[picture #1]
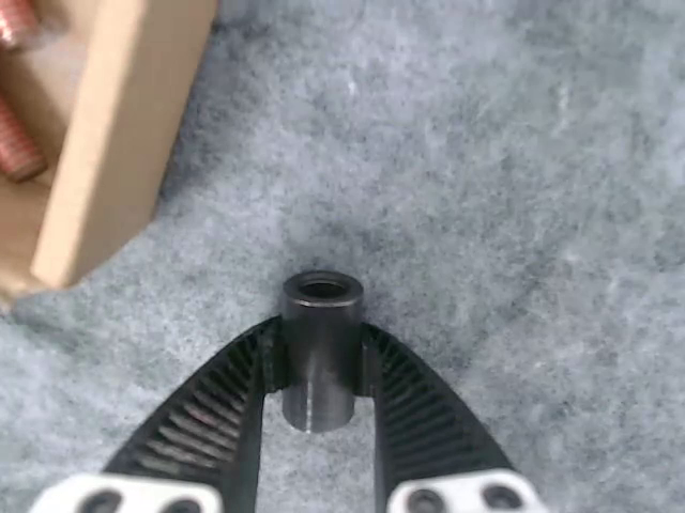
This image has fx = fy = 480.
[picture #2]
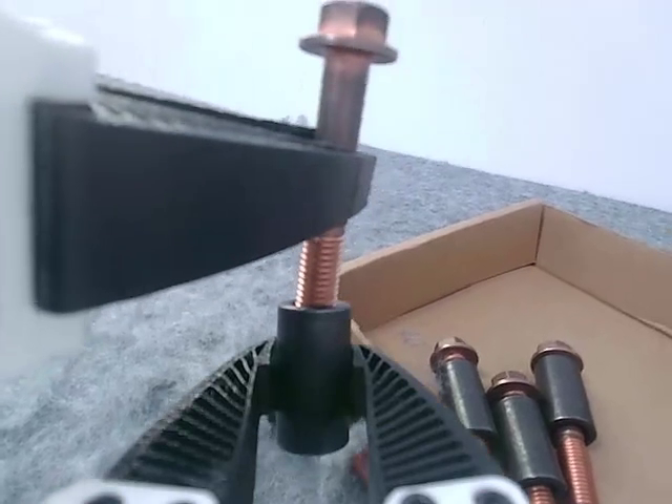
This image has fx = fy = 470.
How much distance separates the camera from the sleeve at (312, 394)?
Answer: Around 11.5 cm
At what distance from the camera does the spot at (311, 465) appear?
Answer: Around 18.2 cm
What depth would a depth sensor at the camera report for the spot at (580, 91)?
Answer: Around 35.9 cm
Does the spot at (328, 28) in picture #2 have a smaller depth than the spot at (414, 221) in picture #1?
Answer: Yes
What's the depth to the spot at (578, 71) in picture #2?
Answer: Around 35.5 cm
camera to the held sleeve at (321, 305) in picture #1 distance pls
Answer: Around 10.2 cm
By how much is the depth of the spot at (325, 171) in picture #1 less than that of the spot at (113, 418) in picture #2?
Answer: 8.4 cm
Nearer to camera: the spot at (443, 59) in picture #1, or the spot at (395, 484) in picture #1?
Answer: The spot at (395, 484) in picture #1
